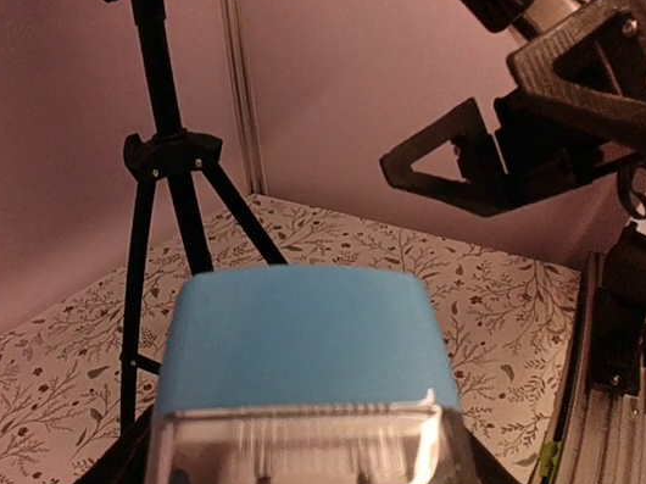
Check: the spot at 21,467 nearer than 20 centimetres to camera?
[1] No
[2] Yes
[1]
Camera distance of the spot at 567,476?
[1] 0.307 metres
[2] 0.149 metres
[1]
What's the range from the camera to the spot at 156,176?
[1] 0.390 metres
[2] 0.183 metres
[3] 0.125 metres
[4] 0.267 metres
[4]
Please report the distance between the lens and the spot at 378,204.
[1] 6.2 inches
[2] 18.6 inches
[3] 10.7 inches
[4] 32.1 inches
[4]
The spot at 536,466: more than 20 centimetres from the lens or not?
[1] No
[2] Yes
[2]
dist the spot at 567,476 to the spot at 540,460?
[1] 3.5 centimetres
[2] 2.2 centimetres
[1]
